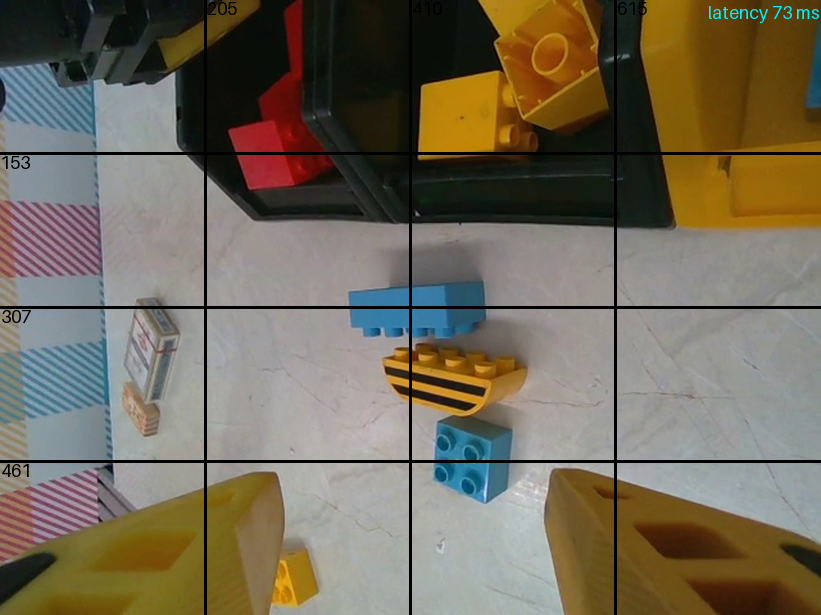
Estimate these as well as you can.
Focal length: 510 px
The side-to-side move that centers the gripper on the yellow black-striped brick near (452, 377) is 1.9 centimeters right.
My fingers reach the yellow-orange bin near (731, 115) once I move 9.6 centimeters right, 5.8 centimeters up and 9.2 centimeters forward.
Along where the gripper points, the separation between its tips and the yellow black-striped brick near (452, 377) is 12.0 centimeters.
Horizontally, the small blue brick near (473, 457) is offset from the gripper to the right.
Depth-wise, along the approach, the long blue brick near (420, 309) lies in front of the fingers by 14.1 centimeters.
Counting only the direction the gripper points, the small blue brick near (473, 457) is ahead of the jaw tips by 11.3 centimeters.
